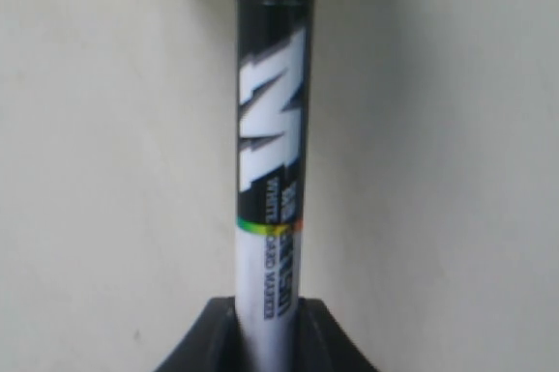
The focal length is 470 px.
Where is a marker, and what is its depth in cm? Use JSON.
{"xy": [274, 25], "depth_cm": 8.2}
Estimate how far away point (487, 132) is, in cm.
13.3
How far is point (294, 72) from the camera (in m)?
0.085
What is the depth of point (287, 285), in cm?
10.0
